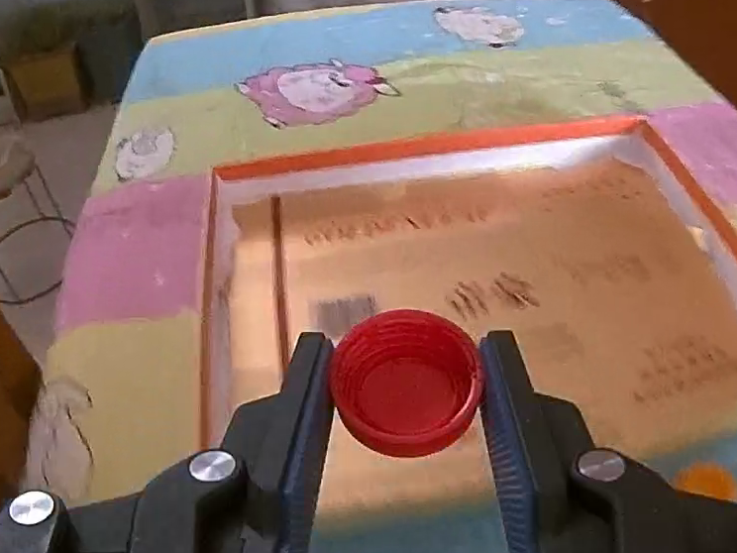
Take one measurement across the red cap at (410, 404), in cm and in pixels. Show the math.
True size ≈ 3.0 cm
Edge pixels: (392, 310), (421, 458)
Apparent size = sqrt((421 - 392)^2 + (458 - 310)^2) = 151 px
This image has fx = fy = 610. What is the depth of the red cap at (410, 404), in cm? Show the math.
Distance = focal length * true size / apparent size = 610 * 3.0 / 151 = 12.1 cm
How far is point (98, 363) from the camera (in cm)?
28.5
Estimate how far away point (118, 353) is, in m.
0.29
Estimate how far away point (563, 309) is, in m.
0.32
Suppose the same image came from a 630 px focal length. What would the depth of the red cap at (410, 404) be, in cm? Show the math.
Distance = focal length * true size / apparent size = 630 * 3.0 / 151 = 12.5 cm
